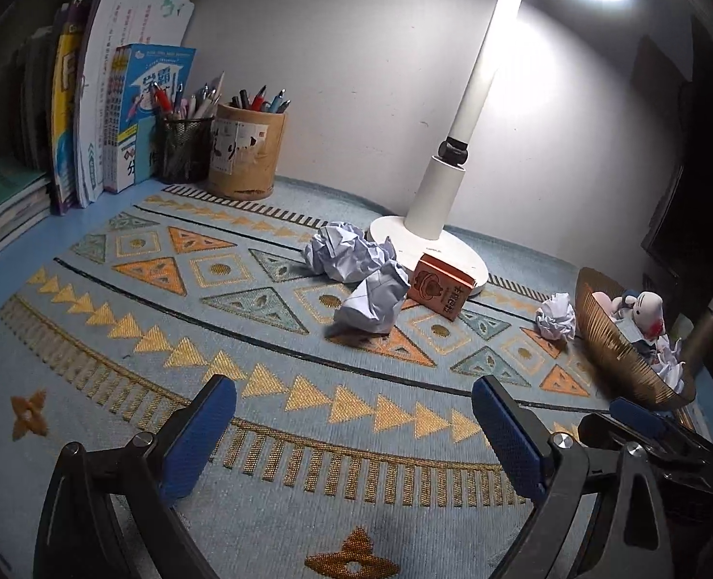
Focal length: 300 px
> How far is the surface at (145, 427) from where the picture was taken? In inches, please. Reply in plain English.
The surface at (145, 427) sits 4.5 inches from the camera.
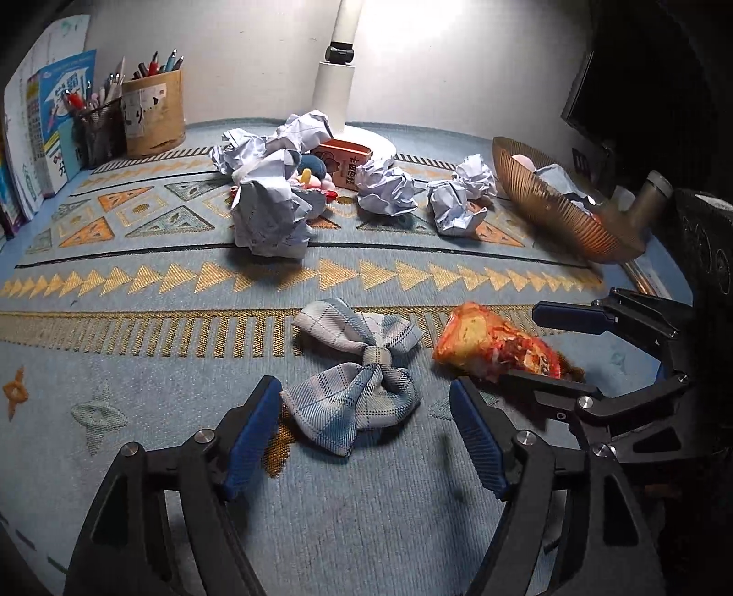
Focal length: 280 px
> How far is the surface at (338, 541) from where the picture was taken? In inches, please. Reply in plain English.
The surface at (338, 541) sits 3.4 inches from the camera.
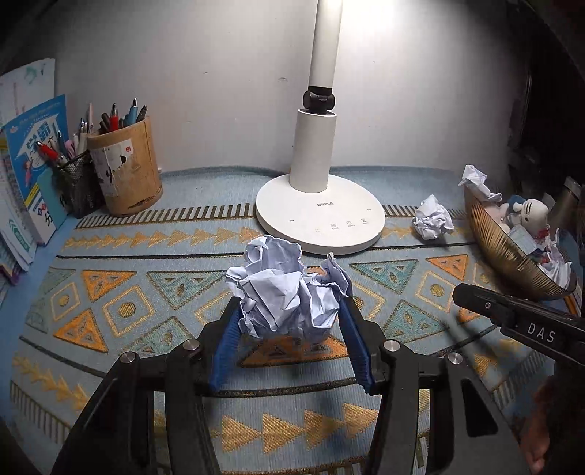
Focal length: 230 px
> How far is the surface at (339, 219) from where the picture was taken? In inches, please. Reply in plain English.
The surface at (339, 219) sits 9.4 inches from the camera.
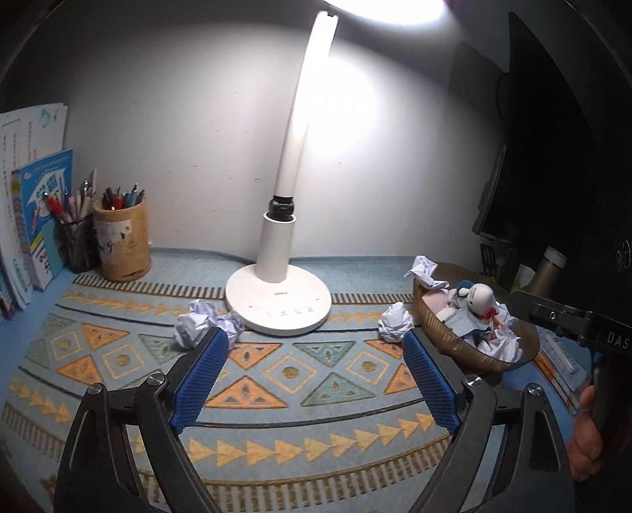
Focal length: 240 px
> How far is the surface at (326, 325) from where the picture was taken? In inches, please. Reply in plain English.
The surface at (326, 325) sits 13.2 inches from the camera.
